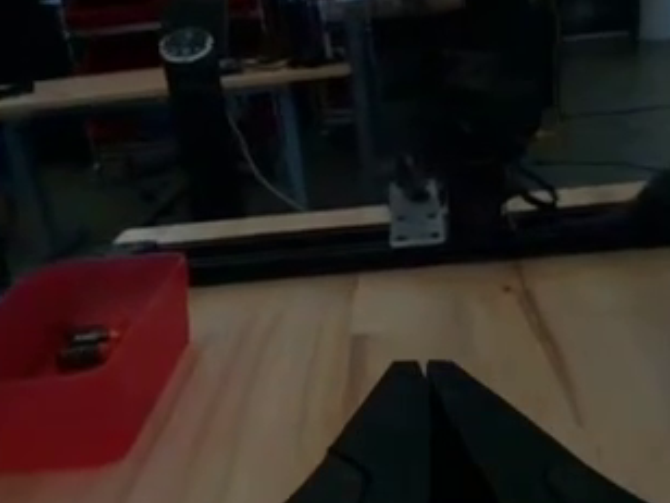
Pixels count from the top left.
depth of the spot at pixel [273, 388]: 48.3 cm.
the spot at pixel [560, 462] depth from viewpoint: 7.0 cm.
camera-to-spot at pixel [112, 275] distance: 56.7 cm.
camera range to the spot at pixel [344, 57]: 256.2 cm.
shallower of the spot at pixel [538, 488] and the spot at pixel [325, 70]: The spot at pixel [538, 488].
